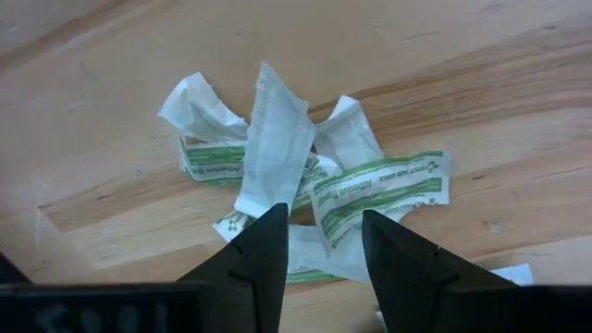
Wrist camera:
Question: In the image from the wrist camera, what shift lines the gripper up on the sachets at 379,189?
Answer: 0.021 meters to the right, 0.010 meters up

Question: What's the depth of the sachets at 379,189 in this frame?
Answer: 0.113 meters

